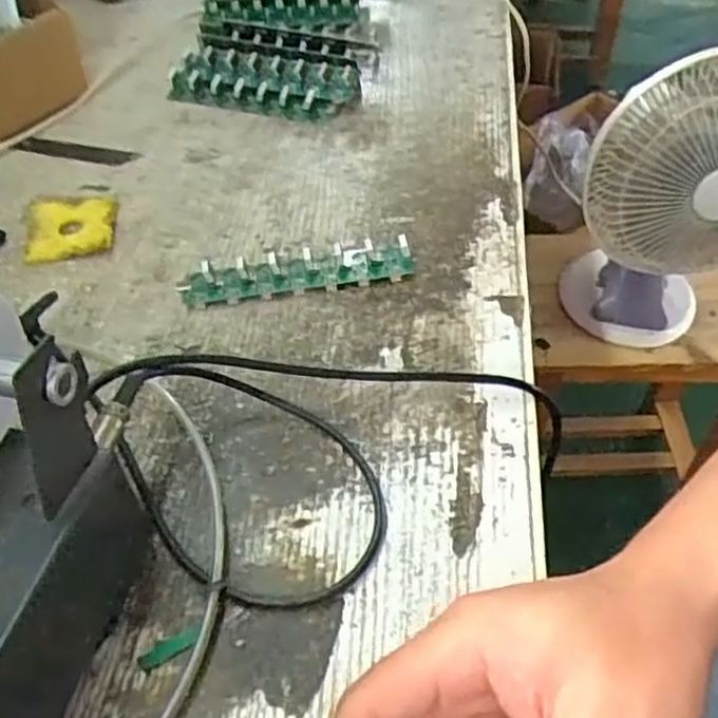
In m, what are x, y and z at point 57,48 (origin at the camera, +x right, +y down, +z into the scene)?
(-0.229, -0.236, 0.577)

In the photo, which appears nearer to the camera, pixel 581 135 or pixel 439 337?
pixel 439 337

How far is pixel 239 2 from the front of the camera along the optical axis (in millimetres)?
659

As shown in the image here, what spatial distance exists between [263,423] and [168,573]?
0.090 m

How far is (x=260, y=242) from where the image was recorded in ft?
1.590

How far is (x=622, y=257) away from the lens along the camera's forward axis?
0.720 metres

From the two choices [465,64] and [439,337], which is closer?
[439,337]

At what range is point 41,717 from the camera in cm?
29.8

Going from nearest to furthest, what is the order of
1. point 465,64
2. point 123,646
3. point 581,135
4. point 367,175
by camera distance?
point 123,646 → point 367,175 → point 465,64 → point 581,135

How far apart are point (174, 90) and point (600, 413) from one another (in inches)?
30.06

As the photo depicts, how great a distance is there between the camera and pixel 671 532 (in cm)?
28.5

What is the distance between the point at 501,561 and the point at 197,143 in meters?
0.379

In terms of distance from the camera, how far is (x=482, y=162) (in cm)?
53.3

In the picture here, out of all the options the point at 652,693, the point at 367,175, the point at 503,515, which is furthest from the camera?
the point at 367,175

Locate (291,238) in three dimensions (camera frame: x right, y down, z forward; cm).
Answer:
(-4.3, -7.8, 48.8)

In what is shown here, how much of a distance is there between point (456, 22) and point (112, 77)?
0.300m

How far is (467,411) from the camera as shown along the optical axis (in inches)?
15.48

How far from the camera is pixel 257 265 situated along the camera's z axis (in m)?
0.466

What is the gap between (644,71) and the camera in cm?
192.1

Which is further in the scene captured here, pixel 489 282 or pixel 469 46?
pixel 469 46

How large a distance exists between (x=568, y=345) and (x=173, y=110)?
0.481 meters

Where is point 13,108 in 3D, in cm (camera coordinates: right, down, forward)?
(-26.4, -19.1, 57.9)

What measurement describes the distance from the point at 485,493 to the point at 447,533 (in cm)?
2.8
